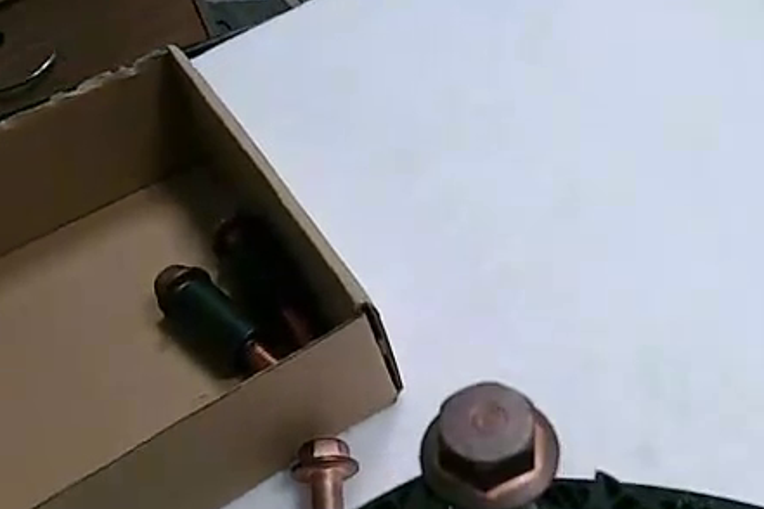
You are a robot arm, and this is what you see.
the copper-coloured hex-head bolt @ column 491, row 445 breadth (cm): 1.9
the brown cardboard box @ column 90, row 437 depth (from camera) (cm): 27.0
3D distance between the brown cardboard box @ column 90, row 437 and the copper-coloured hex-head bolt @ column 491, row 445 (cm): 21.5
